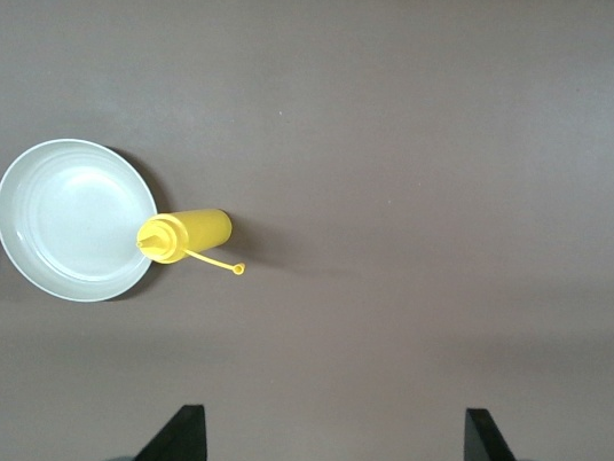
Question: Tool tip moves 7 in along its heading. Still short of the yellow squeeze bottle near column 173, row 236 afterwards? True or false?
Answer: True

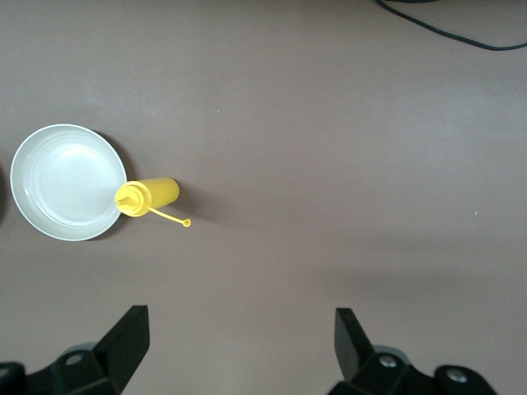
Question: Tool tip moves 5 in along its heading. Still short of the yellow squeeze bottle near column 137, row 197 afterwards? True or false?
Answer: True

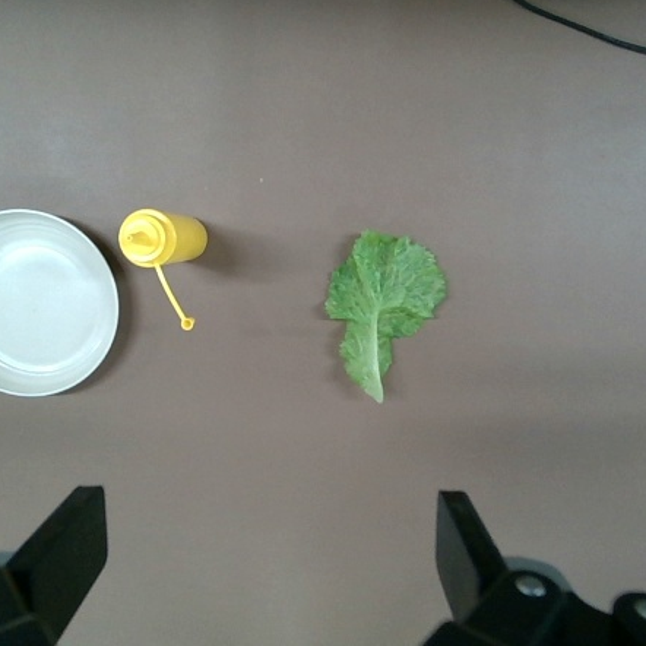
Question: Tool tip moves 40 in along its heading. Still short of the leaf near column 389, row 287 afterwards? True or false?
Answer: False

